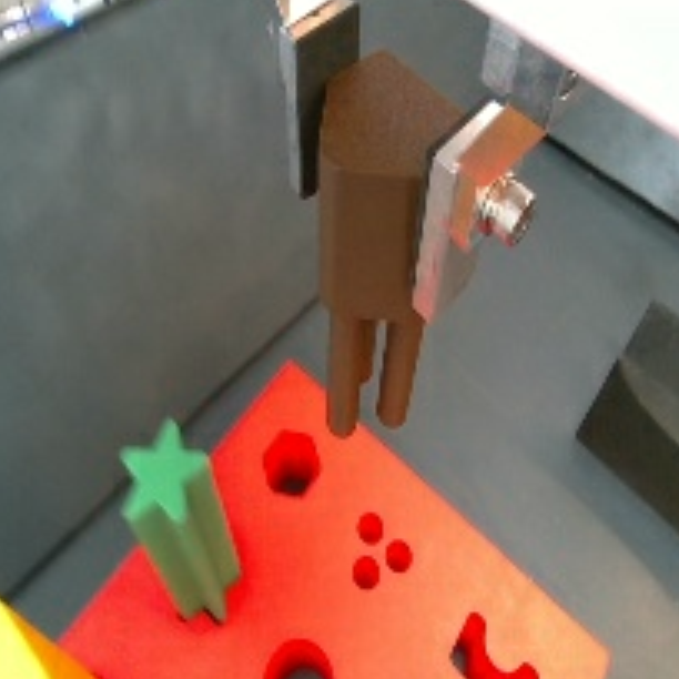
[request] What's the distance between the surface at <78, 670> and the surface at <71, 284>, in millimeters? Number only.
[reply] 187
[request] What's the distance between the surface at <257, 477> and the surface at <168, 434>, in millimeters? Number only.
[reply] 110
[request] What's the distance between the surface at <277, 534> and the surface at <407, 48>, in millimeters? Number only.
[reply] 360
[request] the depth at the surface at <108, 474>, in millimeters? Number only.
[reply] 359
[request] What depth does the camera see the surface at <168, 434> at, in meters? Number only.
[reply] 0.219
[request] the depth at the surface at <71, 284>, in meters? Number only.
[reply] 0.342
